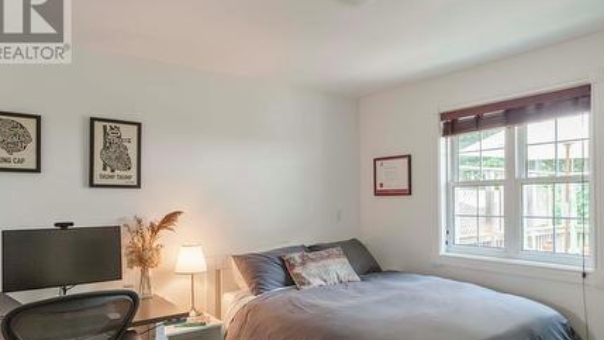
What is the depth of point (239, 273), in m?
3.093
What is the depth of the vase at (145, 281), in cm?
274.2
